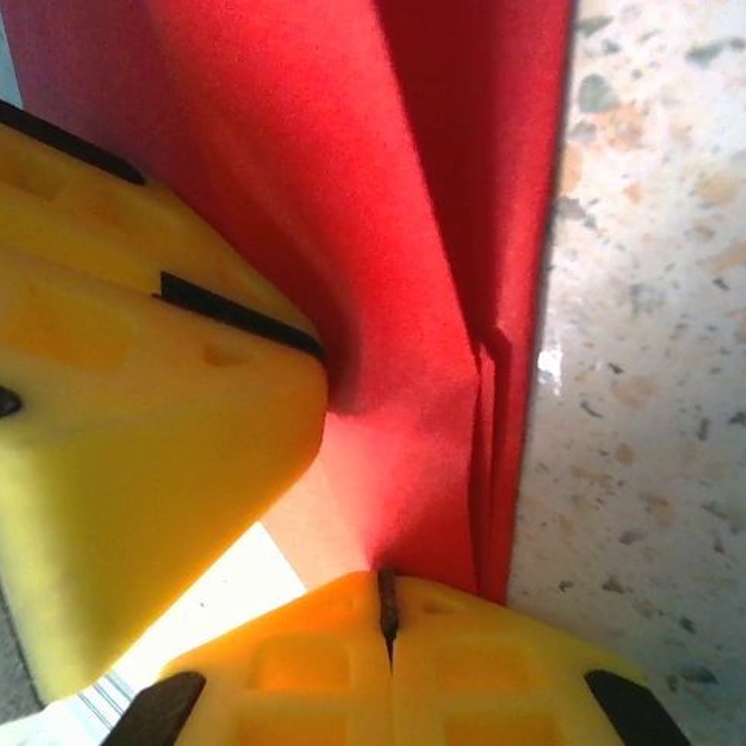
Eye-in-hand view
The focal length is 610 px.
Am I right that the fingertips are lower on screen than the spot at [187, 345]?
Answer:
yes
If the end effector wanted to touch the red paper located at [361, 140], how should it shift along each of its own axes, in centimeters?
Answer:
0.4 centimetres to the left, 6.6 centimetres up, 0.1 centimetres forward
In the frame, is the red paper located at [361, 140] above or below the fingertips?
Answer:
above
